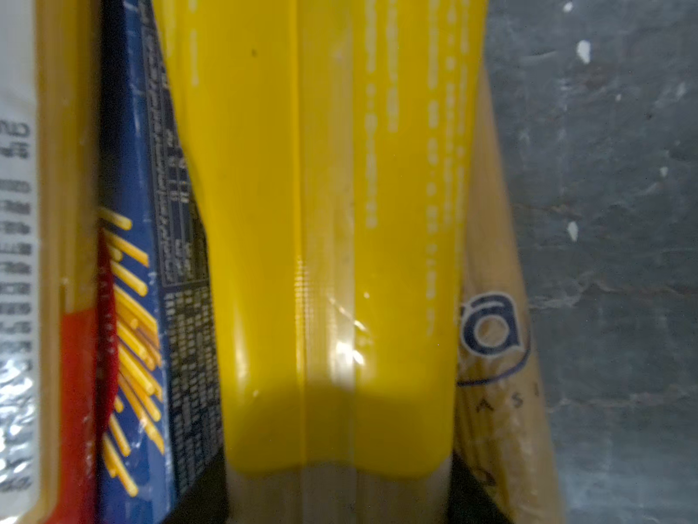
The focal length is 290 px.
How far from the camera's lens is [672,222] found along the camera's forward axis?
106mm

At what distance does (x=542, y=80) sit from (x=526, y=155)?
24 mm

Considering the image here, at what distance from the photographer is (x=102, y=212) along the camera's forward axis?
8.0 cm

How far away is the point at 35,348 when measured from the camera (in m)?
0.07

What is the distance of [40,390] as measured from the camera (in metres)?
0.07

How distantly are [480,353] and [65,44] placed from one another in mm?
127

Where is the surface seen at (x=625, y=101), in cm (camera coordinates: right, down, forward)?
(9.4, -5.1, 10.3)

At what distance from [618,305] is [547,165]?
0.05m

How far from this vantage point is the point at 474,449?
0.09m

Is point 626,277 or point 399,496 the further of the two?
point 626,277

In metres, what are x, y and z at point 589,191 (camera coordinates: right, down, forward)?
(0.084, -0.023, 0.106)

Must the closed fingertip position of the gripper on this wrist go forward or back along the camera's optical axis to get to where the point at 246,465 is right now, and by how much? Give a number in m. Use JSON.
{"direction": "back", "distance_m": 0.033}

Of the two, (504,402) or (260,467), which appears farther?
(504,402)

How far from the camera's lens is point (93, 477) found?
0.09 meters

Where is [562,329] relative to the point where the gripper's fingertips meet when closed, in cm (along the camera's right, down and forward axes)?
(8.3, -2.7, 1.7)

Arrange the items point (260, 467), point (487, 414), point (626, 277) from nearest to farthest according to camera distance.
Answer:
point (260, 467), point (487, 414), point (626, 277)

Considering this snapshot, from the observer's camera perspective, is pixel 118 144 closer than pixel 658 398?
Yes

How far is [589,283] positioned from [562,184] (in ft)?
0.11

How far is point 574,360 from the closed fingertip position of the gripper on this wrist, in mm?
91

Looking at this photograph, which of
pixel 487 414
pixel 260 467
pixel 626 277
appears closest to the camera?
pixel 260 467

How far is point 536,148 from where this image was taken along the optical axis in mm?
106

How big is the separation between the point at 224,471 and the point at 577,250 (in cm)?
12.7

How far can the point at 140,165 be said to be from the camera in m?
0.07

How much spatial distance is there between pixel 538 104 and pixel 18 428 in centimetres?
17.6

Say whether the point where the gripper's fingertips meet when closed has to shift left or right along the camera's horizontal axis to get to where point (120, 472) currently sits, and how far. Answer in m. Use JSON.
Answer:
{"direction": "left", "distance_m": 0.064}

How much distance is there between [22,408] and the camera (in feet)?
0.23

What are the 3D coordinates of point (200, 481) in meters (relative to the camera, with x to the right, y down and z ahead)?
(-0.032, 0.044, 0.062)
